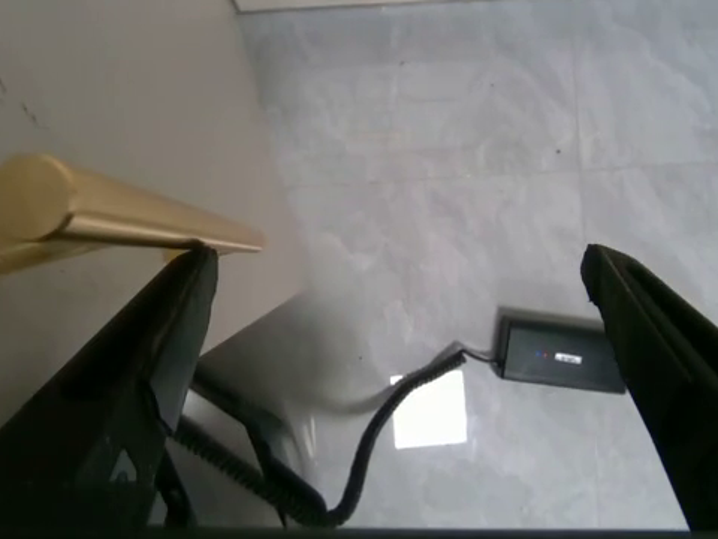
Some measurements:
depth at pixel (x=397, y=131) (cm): 77
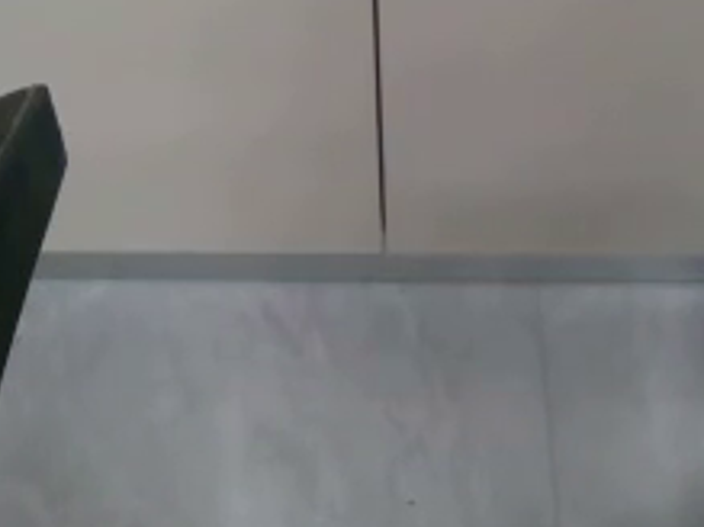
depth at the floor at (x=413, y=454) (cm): 77
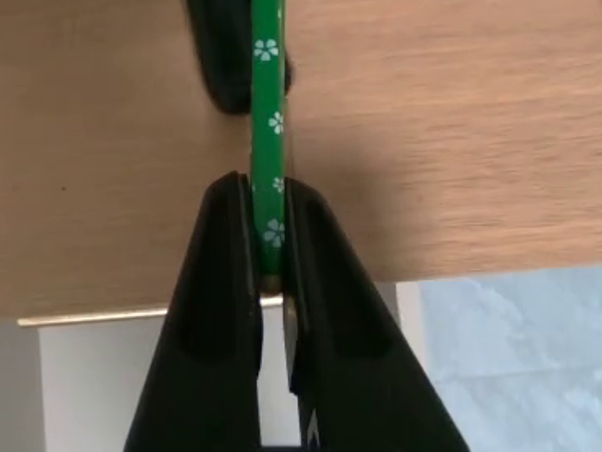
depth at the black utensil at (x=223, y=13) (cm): 15
